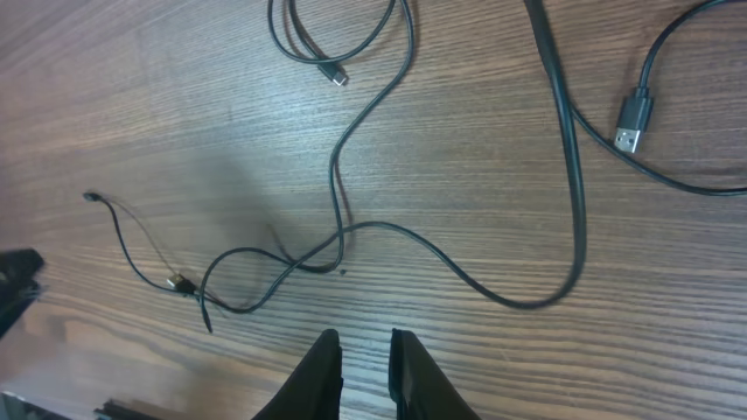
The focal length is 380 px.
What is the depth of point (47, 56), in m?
0.434
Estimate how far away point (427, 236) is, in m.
0.276
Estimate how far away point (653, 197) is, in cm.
21.3
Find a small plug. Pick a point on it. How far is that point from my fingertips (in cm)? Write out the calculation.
Where the fingertips would meet: at (369, 348), depth ≈ 9.5 cm
Small plug: at (634, 118), depth ≈ 20.5 cm
Ahead = object depth − fingertip depth = 20.5 − 9.5 = 11.0 cm
Right of the fingertips ≈ 14.5 cm
Down from the fingertips ≈ -8.5 cm
Distance = √(ahead² + right² + down²) = √(11.0² + 14.5² + (-8.5)²) = 20.1 cm
